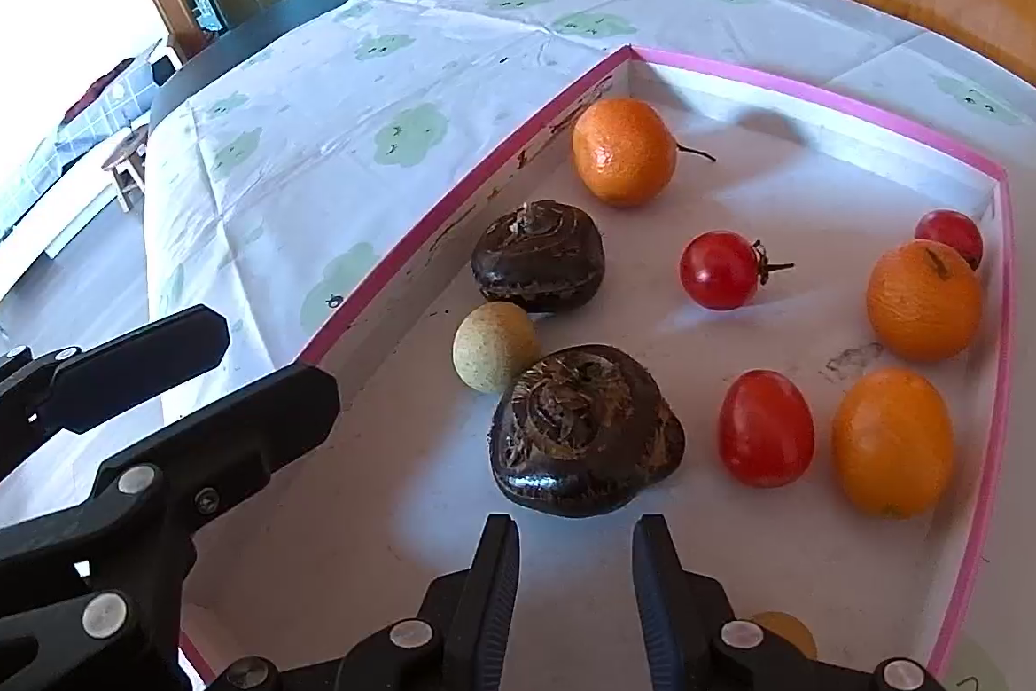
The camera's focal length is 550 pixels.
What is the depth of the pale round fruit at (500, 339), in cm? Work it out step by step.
Actual size ≈ 2.8 cm
Edge pixels: (463, 383), (524, 311)
Size in pixels = √((524 − 463)² + (383 − 311)²) = 94 px
Depth = focal length × actual size ÷ size in pixels = 550 × 2.8 ÷ 94 = 16.4 cm
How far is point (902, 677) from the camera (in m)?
0.061
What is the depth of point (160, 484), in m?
0.066
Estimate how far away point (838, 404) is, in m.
0.153
